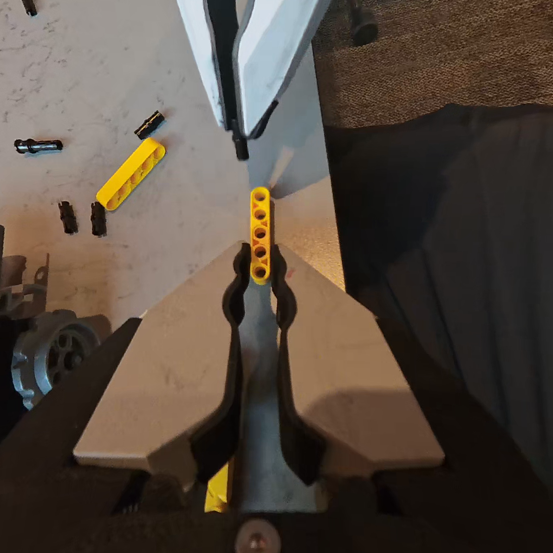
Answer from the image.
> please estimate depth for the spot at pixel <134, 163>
Roughly 172 mm from the viewpoint.
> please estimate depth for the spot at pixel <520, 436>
Roughly 219 mm from the viewpoint.
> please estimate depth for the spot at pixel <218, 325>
Roughly 92 mm from the viewpoint.
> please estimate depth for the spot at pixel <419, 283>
Roughly 247 mm from the viewpoint.
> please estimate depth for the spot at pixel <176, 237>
Roughly 167 mm from the viewpoint.
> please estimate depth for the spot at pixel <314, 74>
Roughly 173 mm from the viewpoint.
